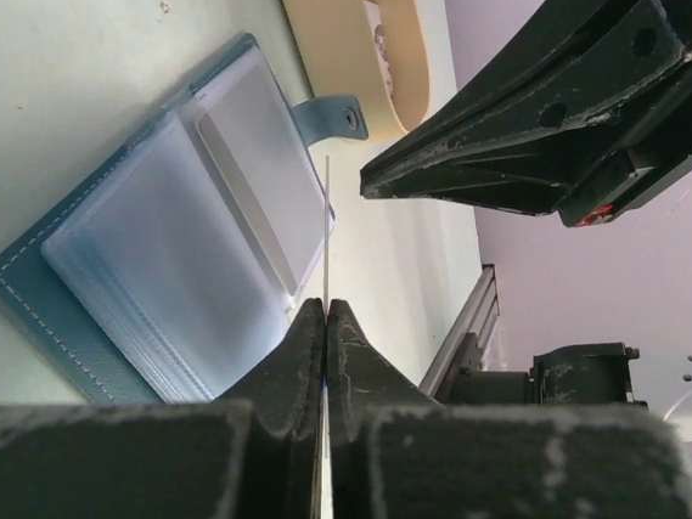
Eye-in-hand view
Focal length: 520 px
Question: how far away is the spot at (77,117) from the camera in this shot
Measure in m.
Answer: Depth: 0.145m.

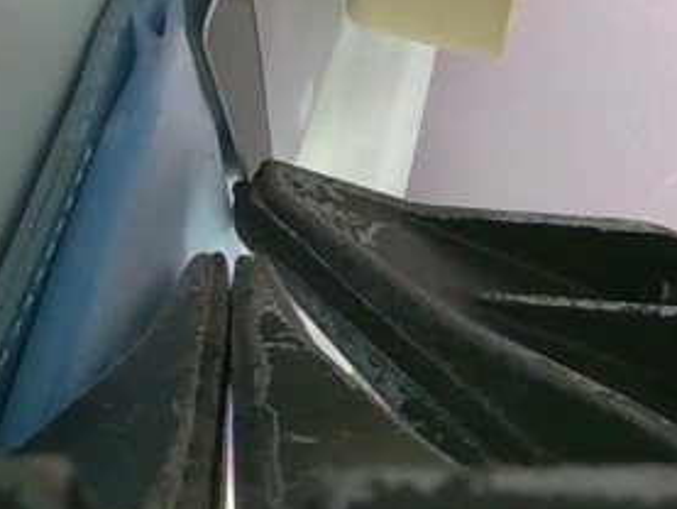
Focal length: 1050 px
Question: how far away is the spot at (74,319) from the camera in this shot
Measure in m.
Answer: Depth: 0.112m.

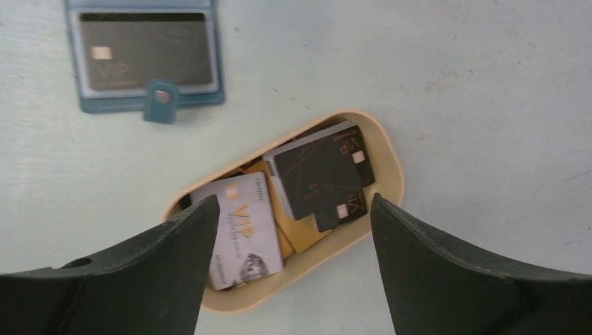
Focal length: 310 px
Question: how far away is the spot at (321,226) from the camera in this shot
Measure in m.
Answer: Depth: 0.257m.

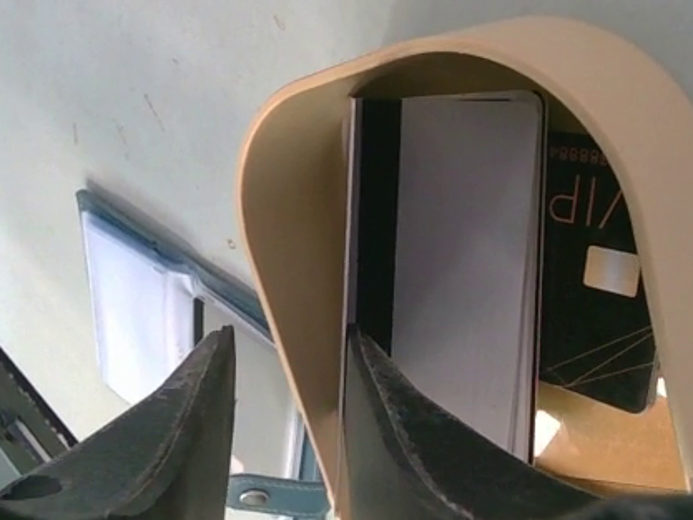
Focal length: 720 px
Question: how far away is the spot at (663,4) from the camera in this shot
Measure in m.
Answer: Depth: 0.140m.

